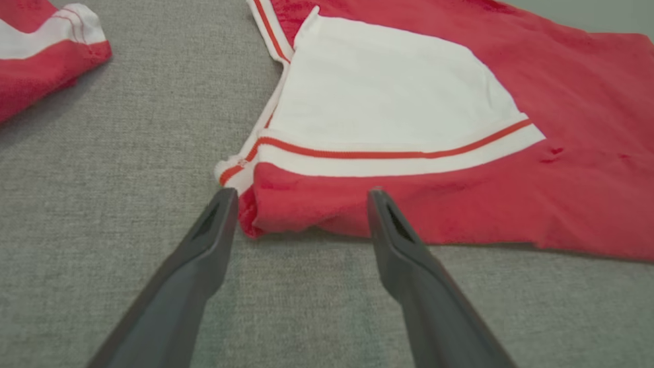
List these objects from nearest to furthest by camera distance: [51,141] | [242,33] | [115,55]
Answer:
[51,141], [115,55], [242,33]

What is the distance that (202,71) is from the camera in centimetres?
16.7

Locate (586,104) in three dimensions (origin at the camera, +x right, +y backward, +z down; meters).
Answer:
(0.189, -0.248, -0.058)

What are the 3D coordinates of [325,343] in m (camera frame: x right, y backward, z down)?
(-0.001, -0.113, 0.056)

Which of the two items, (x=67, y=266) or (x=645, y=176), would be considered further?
(x=645, y=176)

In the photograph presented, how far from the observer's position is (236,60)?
0.18 m

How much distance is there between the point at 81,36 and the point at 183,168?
87mm

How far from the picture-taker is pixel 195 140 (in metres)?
0.14

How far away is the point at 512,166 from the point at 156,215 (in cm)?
17.0

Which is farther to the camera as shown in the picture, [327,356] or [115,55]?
[115,55]

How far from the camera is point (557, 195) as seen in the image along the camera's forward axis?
17.6cm

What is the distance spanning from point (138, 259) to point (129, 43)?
12.7 centimetres

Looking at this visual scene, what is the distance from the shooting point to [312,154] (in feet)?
0.43

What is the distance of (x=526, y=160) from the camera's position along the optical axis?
179 mm

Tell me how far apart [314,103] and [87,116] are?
0.336ft

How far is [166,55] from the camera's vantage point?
6.57 inches

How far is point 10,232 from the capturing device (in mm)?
98

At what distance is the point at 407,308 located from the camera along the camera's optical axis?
7.8cm

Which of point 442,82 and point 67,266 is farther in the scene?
point 442,82

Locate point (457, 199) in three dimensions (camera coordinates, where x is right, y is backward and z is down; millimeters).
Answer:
(61, -156, 7)

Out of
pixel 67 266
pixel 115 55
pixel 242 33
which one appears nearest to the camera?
pixel 67 266

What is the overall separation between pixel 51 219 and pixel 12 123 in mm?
53

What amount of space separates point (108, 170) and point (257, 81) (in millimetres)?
89
